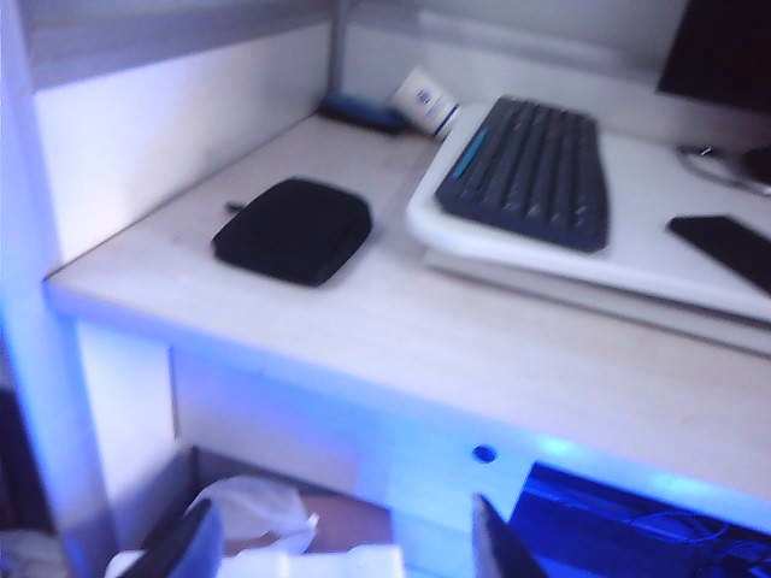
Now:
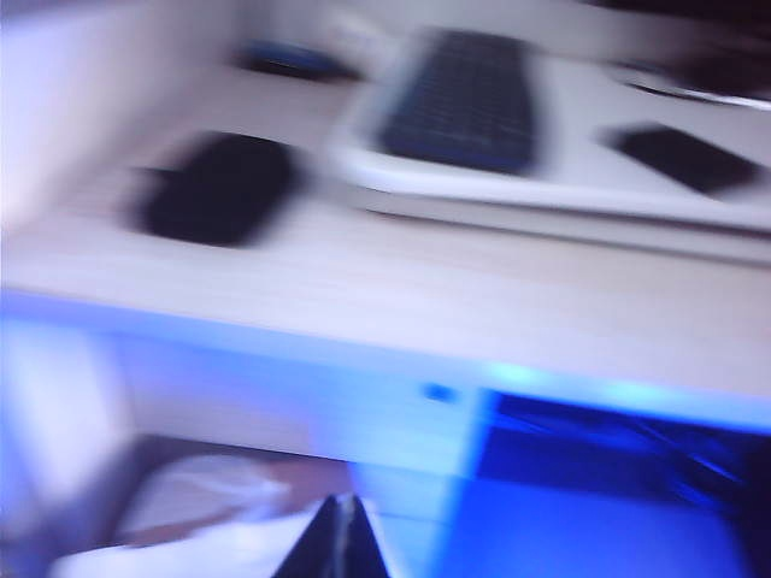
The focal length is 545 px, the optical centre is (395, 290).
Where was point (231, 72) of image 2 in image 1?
[318, 122]
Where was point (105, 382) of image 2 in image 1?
[161, 395]
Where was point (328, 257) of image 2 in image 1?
[389, 307]
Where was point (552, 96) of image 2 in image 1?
[620, 176]
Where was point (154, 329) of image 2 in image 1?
[225, 355]
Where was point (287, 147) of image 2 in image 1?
[360, 198]
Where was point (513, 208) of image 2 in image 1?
[573, 282]
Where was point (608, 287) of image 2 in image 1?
[662, 372]
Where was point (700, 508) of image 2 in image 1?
out of view
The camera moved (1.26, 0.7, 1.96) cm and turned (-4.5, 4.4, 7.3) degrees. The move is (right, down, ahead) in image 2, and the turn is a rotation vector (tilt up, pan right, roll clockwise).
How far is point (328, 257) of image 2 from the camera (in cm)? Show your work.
Same point in image 1: (389, 307)
Lens distortion: small
Corrected for the turn = (389, 307) rotated by (4.5, -4.4, -7.3) degrees = (347, 268)
Disparity in x = 347 - 328 = 19 px
Pixels from centre = 347 - 395 = -48 px
Depth = (focal length * move right - pixels from centre * move ahead) / disparity = (545 * 1.26 - (-48) * 1.96) / 19 = (686.7 - (-94.08)) / 19 = 780.78 / 19 = 41.1 cm
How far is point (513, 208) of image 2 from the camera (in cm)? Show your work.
Same point in image 1: (573, 282)
Lens distortion: small
Corrected for the turn = (573, 282) rotated by (4.5, -4.4, -7.3) degrees = (524, 220)
Disparity in y = 220 - 208 = 12 px
Pixels from centre = 220 - 290 = -70 px
Depth = (focal length * move down - pixels from centre * move ahead) / disparity = (545 * 0.7 - (-70) * 1.96) / 12 = (381.5 - (-137.2)) / 12 = 518.7 / 12 = 43.2 cm
